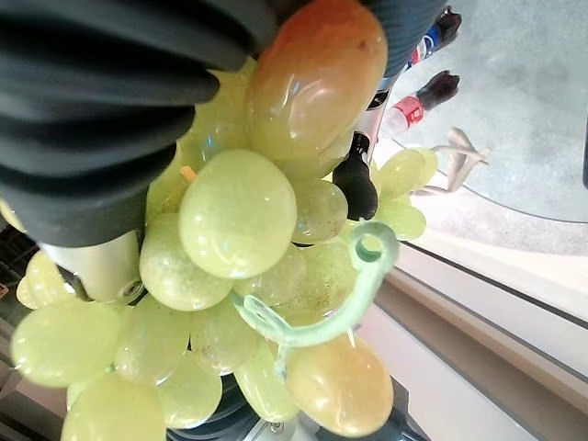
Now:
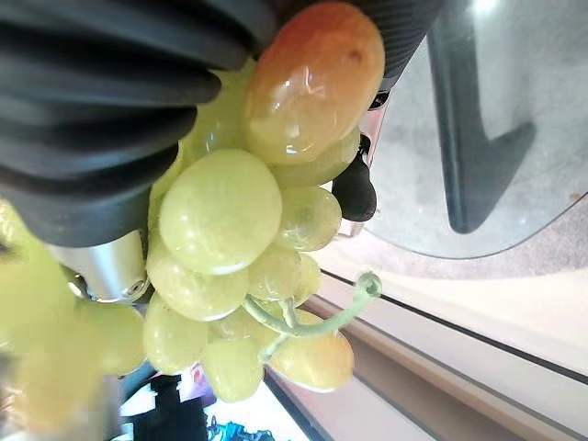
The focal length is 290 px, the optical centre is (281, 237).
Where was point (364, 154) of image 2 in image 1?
on the gripper
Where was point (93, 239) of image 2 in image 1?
on the gripper
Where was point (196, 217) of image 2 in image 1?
moved
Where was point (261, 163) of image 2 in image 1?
moved
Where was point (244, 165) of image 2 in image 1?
moved
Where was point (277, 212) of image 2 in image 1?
moved
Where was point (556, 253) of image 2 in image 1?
out of view
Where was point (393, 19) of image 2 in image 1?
on the gripper
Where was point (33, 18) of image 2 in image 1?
on the gripper
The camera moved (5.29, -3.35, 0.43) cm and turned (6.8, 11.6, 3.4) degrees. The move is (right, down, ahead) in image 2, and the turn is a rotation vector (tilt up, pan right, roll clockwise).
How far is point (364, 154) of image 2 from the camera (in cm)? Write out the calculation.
Match in image 1: it moves with the camera, so can't triangulate
Depth ≈ 12.8 cm
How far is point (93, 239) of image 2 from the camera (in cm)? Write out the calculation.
Match in image 1: it moves with the camera, so can't triangulate
Depth ≈ 6.0 cm
